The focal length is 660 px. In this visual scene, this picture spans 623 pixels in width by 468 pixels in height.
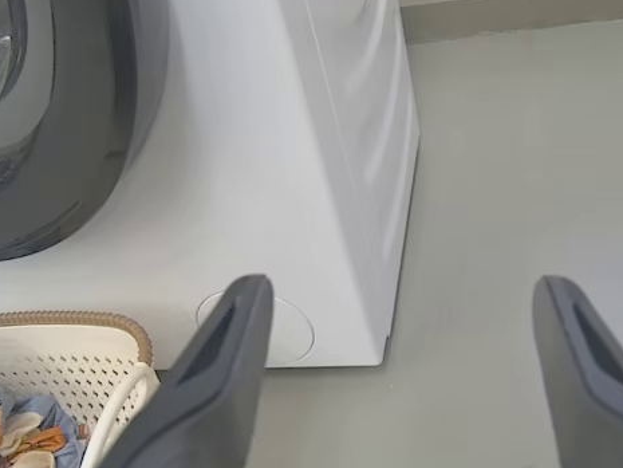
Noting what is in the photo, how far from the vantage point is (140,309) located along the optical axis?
592 mm

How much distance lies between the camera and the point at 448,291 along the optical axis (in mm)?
652

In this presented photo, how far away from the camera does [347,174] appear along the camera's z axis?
497 mm

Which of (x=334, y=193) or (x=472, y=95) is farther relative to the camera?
(x=472, y=95)

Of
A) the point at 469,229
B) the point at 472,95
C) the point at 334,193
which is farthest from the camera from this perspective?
the point at 472,95

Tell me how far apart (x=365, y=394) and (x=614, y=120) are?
48.1cm

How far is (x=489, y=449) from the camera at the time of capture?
512 mm

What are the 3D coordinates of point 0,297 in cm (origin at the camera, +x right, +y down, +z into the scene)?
(-27.3, 5.5, 61.9)

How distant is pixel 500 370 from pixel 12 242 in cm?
40.0

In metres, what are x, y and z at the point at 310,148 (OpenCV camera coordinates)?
(0.000, -0.057, 0.436)

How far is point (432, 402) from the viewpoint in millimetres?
560

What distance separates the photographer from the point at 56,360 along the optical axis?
60.9 centimetres

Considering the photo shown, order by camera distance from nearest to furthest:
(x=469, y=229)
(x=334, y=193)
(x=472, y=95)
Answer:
1. (x=334, y=193)
2. (x=469, y=229)
3. (x=472, y=95)

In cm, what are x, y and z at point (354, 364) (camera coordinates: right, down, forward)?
(4.0, 11.3, 58.5)

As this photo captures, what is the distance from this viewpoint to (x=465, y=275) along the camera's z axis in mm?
660

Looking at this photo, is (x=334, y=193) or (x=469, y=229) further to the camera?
(x=469, y=229)

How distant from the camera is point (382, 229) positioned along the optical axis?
61.3 centimetres

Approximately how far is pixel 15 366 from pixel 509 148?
1.920 feet

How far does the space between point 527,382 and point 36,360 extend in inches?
16.77

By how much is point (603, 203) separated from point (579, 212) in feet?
0.096

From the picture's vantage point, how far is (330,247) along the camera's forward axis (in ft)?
1.622

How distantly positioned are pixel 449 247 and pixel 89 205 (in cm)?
38.2
